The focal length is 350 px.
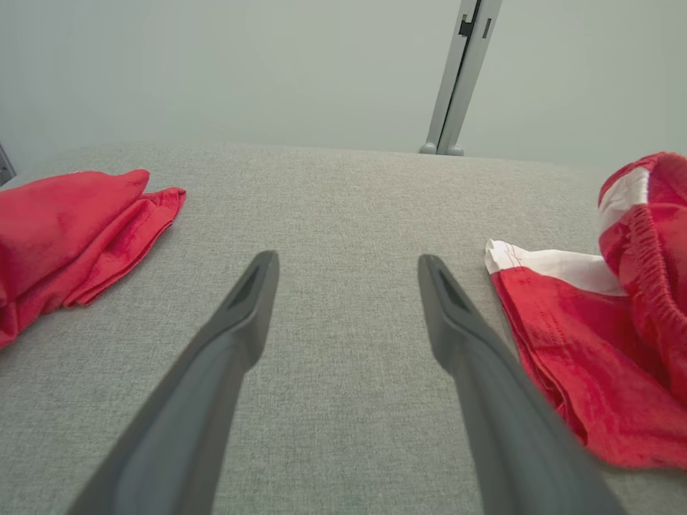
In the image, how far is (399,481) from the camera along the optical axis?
6.98 inches

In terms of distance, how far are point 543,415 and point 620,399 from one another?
0.601 ft

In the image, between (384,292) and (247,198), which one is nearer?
(384,292)

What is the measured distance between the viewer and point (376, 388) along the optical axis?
207 mm

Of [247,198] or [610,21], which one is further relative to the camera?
[610,21]

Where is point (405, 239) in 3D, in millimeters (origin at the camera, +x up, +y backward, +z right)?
(16, -305, 54)

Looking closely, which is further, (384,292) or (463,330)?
(384,292)

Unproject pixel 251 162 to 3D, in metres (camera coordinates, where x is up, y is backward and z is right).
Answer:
(0.108, -0.392, -0.105)

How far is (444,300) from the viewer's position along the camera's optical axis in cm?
8.8

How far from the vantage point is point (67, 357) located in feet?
0.655

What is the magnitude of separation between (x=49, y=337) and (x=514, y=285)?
302 millimetres

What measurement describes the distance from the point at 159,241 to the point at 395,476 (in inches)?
9.22

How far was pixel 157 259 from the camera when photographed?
26.1cm

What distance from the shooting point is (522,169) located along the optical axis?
46.0 centimetres

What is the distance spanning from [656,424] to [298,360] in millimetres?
197

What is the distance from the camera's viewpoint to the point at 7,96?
659mm

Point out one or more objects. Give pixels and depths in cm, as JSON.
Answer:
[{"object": "garment", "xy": [595, 372], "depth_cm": 20.3}]

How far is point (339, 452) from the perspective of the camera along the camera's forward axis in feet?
0.600
